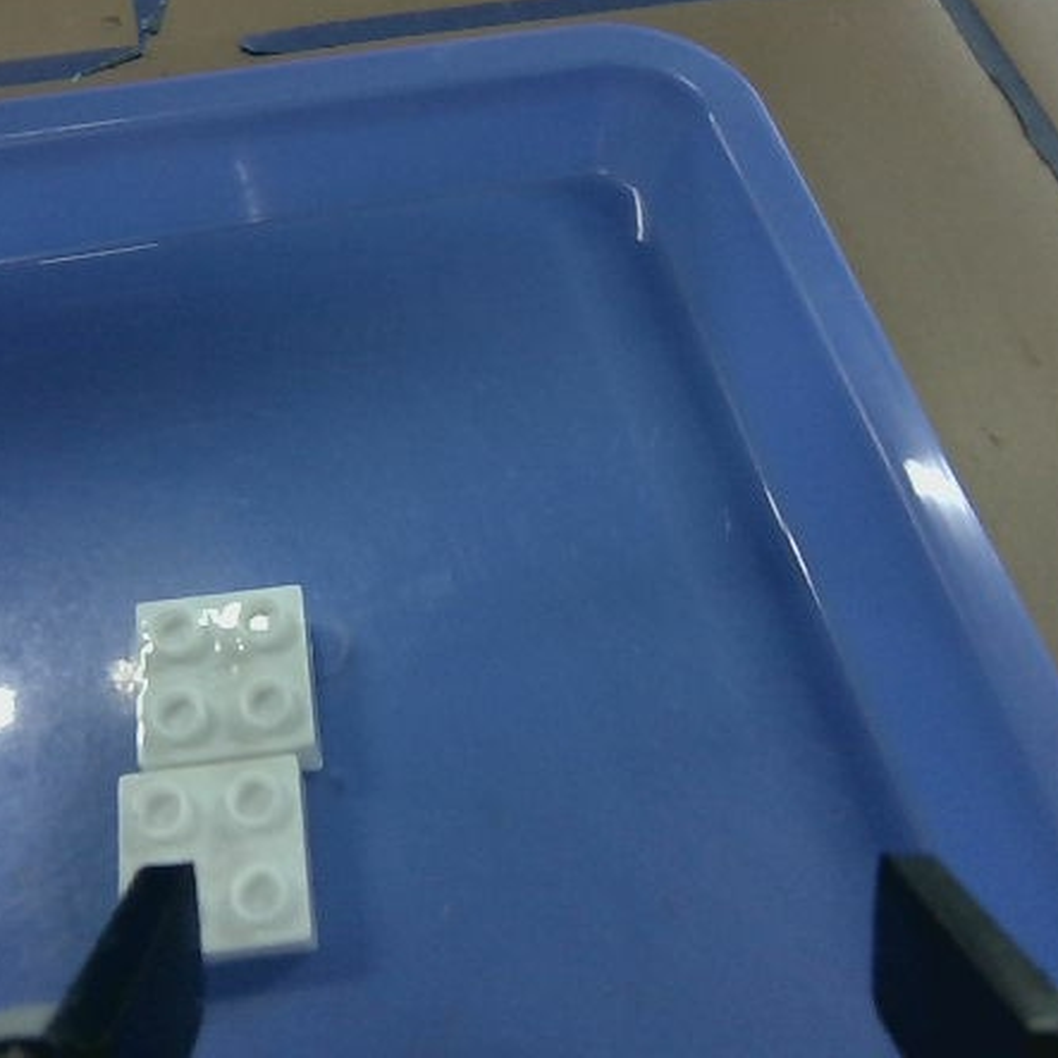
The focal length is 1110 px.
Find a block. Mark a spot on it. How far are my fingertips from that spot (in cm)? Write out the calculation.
Where the fingertips would meet: pixel (530, 884), depth ≈ 16.0 cm
Block: pixel (230, 820), depth ≈ 19.6 cm
Ahead = object depth - fingertip depth = 19.6 - 16.0 = 3.6 cm
Right of the fingertips ≈ -5.0 cm
Down from the fingertips ≈ 0.1 cm
Total distance = √(ahead² + right² + down²) = √(3.6² + (-5.0)² + 0.1²) = 6.2 cm
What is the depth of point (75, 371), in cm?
26.2
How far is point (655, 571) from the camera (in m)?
0.24
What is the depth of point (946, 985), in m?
0.12
